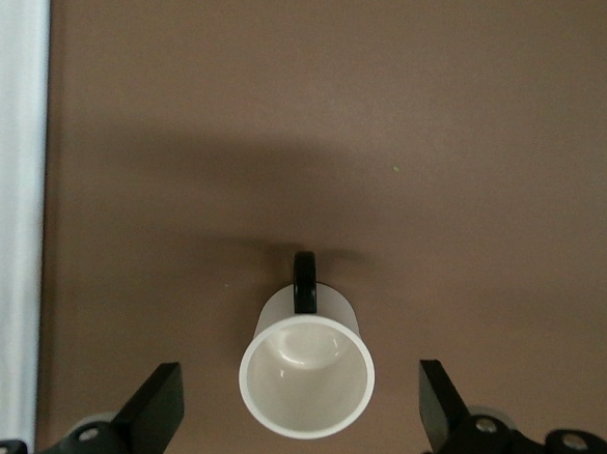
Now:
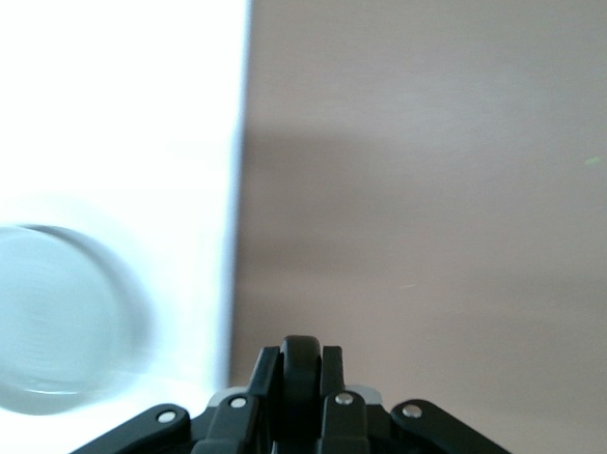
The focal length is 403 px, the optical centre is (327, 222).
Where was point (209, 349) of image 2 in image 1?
[29, 346]
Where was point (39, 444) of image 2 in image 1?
out of view
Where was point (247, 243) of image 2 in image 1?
[66, 237]
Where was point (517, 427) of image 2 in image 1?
hidden
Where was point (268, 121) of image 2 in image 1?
[84, 116]
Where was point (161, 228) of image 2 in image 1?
out of view
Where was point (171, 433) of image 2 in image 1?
on the gripper
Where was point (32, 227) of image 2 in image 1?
out of view
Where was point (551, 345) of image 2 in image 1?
[367, 341]
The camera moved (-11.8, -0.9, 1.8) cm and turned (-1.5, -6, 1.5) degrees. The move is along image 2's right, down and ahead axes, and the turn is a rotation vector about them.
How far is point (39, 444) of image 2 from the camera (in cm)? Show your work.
In image 1: out of view, so can't triangulate
Depth ≈ 40.3 cm
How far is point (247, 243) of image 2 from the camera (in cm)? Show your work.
In image 1: (66, 237)
Lens distortion: small
Corrected for the turn = (66, 237) rotated by (1.5, 6, -1.5) degrees = (123, 232)
Disparity in x = 123 - 247 = -124 px
Pixels from centre = 123 - 327 = -204 px
Depth = (focal length · move right - pixels from centre · move ahead) / disparity = (403 · (-11.8) - (-204) · 1.8) / (-124) = (-4755.4 - (-367.2)) / (-124) = -4388.2 / (-124) = 35.4 cm
